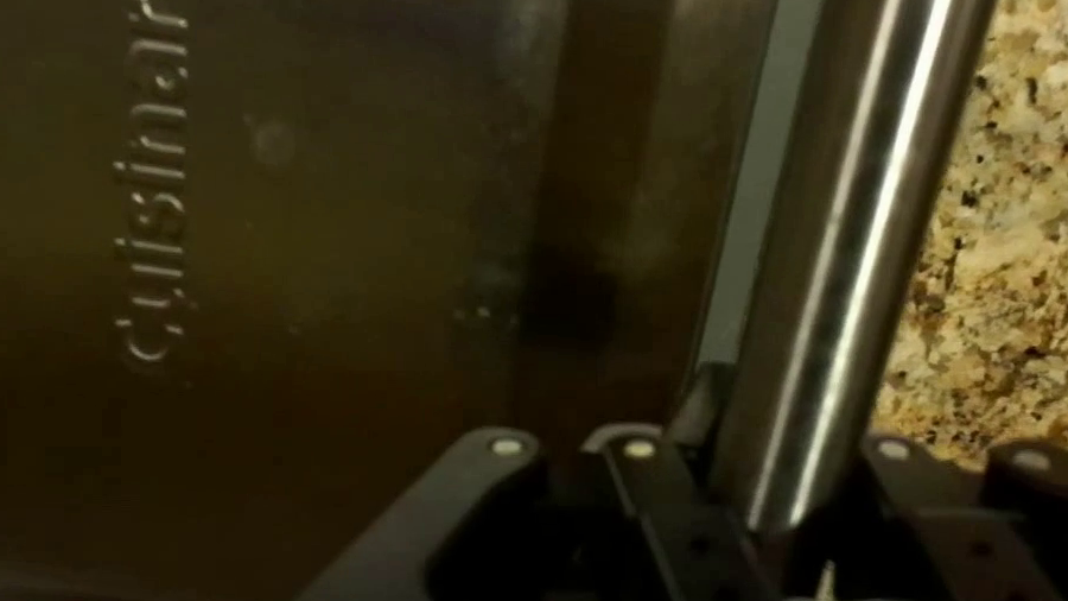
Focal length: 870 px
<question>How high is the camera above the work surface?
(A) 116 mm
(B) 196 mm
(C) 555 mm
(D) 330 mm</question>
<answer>D</answer>
